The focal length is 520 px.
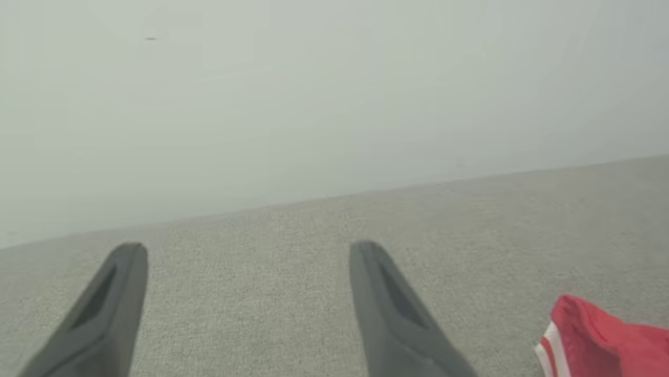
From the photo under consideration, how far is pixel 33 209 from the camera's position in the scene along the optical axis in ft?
2.275

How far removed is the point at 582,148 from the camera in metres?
0.745

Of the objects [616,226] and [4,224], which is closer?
[616,226]

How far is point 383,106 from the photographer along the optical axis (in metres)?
0.687

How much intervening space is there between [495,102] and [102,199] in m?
0.549

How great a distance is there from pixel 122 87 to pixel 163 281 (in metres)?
0.348

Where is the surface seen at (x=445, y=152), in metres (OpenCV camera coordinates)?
(0.148, -0.047, 0.723)

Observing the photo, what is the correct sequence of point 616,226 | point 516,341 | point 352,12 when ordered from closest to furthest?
point 516,341 → point 616,226 → point 352,12

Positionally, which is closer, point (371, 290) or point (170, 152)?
point (371, 290)

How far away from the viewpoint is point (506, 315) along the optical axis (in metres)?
0.318

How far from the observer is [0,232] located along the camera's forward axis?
0.703 meters

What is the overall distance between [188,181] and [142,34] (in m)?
0.198

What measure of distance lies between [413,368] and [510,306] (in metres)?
0.270

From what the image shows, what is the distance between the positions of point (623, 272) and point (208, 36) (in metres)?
0.501

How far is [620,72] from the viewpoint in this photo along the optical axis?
71.0 cm

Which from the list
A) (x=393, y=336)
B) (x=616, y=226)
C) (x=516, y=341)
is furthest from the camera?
(x=616, y=226)

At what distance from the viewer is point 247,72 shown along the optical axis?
65.0 centimetres

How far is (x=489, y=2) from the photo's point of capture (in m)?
0.654

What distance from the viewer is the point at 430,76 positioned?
67.9cm

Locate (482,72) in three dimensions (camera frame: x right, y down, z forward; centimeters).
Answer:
(18.6, -14.5, 68.7)

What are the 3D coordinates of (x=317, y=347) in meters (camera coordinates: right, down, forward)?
(-0.010, 0.096, 0.307)

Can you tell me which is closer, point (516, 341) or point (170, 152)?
point (516, 341)

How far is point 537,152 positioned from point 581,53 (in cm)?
13.4
